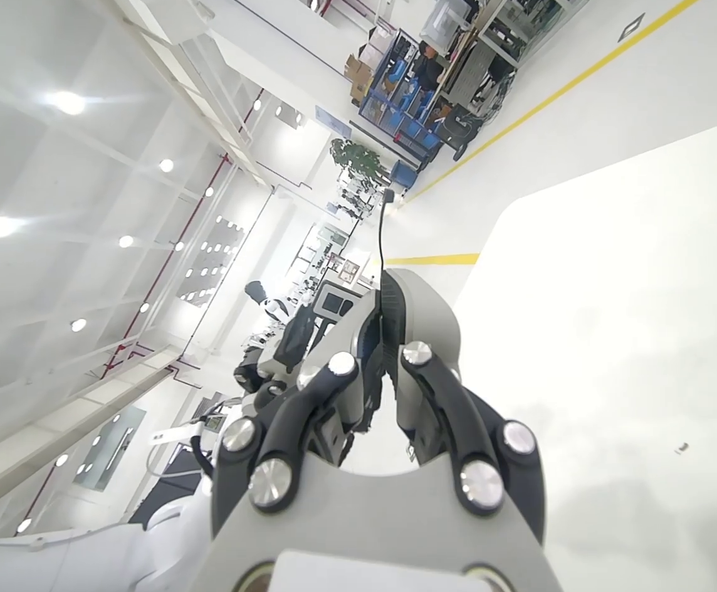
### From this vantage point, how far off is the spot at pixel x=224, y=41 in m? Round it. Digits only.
4.4

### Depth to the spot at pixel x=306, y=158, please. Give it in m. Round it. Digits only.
7.2

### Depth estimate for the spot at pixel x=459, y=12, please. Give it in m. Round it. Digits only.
3.2

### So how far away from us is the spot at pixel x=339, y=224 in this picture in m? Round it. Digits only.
7.4

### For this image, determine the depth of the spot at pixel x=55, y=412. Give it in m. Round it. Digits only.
5.8

